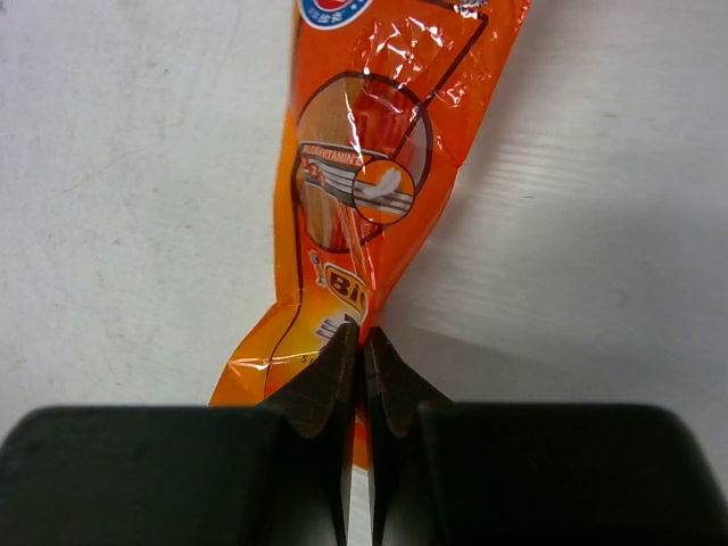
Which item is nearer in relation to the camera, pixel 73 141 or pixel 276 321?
pixel 276 321

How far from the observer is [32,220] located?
0.226m

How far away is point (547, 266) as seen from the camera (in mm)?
143

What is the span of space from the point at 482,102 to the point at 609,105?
0.047m

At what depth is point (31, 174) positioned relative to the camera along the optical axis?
0.223 meters

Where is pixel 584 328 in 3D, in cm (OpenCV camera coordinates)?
(7.1, 1.8, 14.2)

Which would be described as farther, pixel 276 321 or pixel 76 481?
pixel 276 321

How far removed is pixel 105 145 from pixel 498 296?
0.184m

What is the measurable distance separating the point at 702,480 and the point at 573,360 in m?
0.124

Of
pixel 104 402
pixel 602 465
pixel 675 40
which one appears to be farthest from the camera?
pixel 104 402

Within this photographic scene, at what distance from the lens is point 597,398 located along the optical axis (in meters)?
0.143

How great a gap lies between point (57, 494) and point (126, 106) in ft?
0.677

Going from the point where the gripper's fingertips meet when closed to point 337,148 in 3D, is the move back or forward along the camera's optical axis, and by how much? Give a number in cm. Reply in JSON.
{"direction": "back", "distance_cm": 2.8}

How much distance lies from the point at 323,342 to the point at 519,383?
2.66 inches

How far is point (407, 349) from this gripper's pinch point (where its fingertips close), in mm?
26

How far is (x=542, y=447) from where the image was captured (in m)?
0.031

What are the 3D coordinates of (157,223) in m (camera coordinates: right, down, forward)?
(-0.091, -0.021, 0.198)

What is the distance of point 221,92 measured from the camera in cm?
17.9

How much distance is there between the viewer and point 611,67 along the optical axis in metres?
0.131

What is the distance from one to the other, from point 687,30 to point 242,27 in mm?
148

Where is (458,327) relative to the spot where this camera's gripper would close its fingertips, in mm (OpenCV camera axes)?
(37, 1, 7)

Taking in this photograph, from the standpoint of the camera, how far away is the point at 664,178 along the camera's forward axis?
0.425ft

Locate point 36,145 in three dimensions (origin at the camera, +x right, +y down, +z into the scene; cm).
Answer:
(-16.1, -6.3, 21.9)

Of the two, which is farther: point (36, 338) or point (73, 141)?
point (36, 338)

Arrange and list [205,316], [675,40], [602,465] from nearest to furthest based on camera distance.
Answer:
[602,465]
[675,40]
[205,316]

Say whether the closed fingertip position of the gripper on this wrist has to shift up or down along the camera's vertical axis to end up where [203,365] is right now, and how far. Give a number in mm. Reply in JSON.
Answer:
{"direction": "down", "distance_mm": 23}

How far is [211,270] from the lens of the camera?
0.625ft
